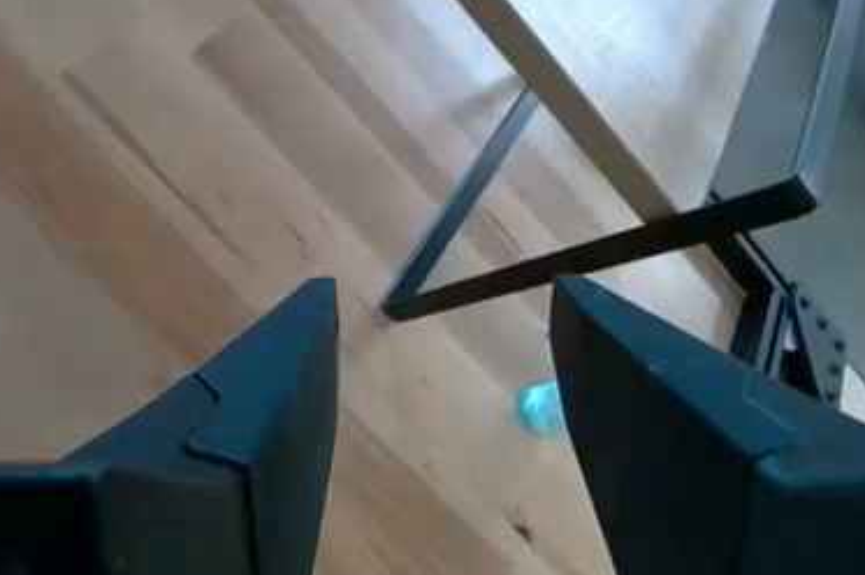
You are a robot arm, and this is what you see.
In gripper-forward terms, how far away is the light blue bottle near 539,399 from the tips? 194 millimetres
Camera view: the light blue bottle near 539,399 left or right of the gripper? right
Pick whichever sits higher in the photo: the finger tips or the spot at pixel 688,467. the finger tips
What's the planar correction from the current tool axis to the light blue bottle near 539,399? right by 60 millimetres and down by 163 millimetres
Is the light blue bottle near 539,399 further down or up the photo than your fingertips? down
